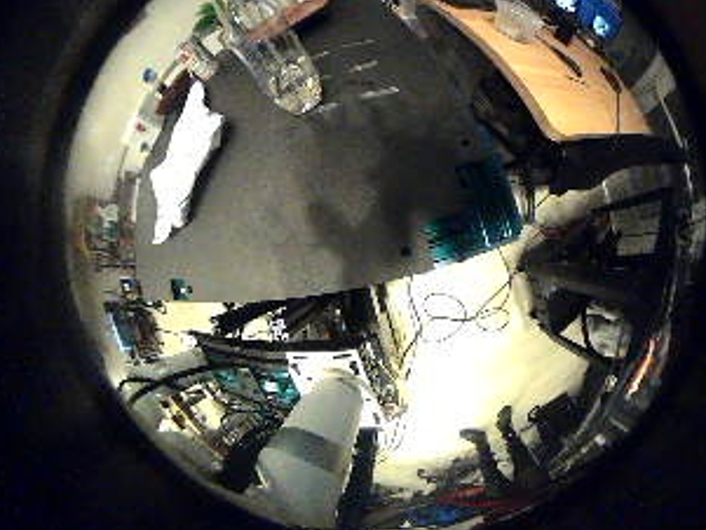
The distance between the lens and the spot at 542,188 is 61.4 centimetres.
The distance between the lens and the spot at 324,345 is 31.2 centimetres.
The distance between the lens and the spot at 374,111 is 14.7 centimetres.
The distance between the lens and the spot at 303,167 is 17.8 centimetres.
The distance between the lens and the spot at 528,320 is 83.1 centimetres.
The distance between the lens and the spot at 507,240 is 14.1 centimetres.
